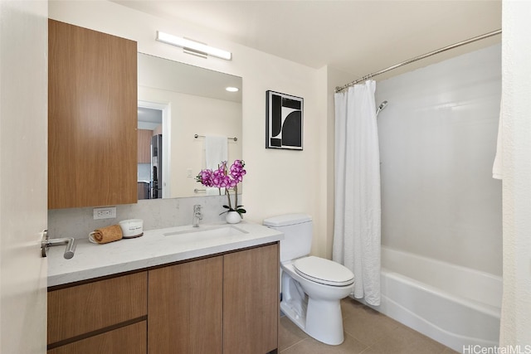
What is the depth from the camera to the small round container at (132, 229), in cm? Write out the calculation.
Edges: (118, 224), (143, 224)
Actual size across the view ≈ 15.6 cm
Size in the image = 143 − 118 = 25 px
Focal length ≈ 230 px
Distance from the camera = focal length × actual size ÷ size in the image = 230 × 15.6 ÷ 25 = 143.5 cm
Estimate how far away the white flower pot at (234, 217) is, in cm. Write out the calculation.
Edges: (225, 217), (241, 217)
Actual size across the view ≈ 13.5 cm
Size in the image = 241 − 225 = 16 px
Distance from the camera = focal length × actual size ÷ size in the image = 230 × 13.5 ÷ 16 = 194.1 cm
